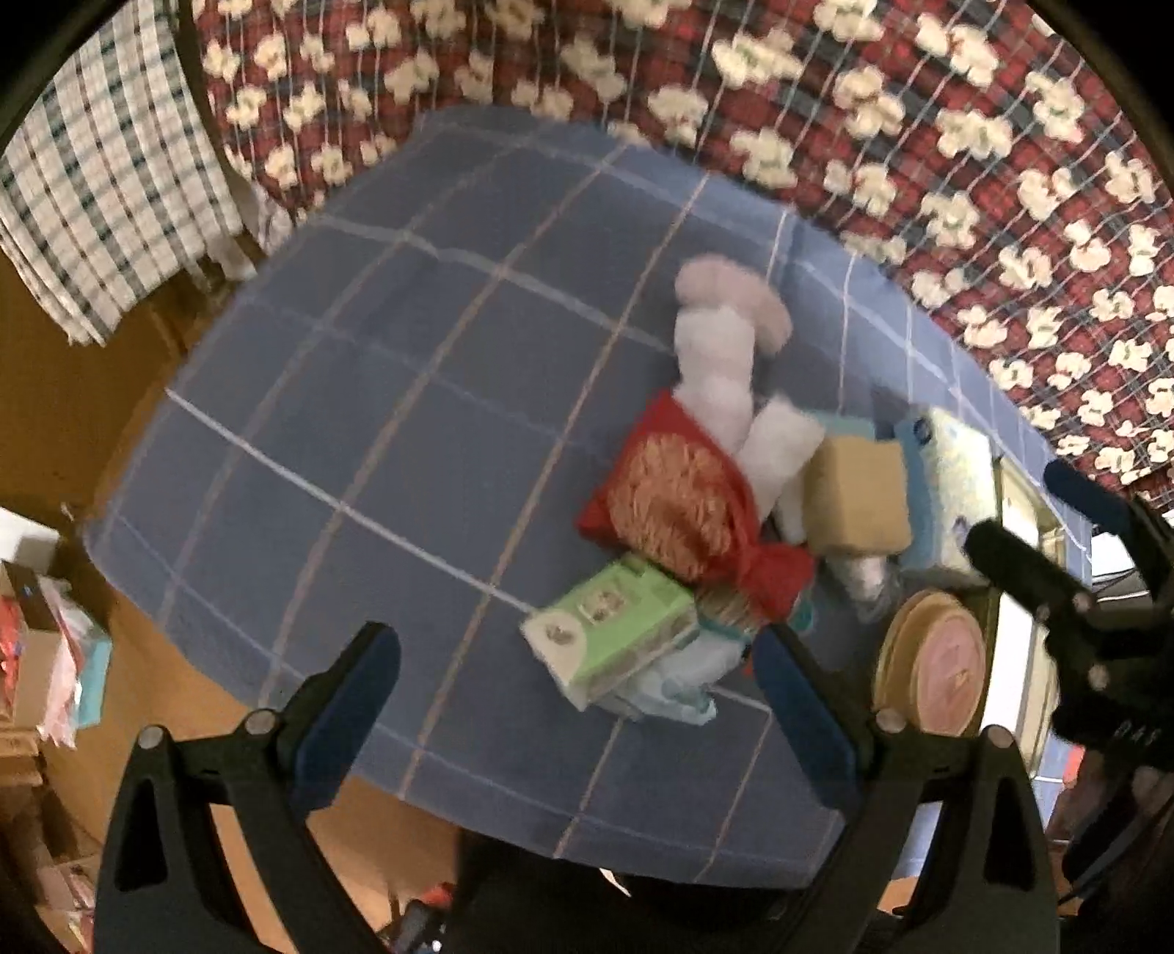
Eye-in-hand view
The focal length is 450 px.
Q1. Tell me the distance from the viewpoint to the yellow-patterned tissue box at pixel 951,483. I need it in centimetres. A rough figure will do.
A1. 24 cm

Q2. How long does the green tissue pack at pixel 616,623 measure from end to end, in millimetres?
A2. 70 mm

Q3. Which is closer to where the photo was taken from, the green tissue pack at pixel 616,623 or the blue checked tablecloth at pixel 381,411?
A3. the green tissue pack

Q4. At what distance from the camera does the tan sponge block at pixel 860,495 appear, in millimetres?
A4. 200 mm

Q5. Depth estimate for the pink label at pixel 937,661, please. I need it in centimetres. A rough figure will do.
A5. 20 cm

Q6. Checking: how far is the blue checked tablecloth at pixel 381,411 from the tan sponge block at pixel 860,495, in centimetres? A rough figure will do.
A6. 27 cm

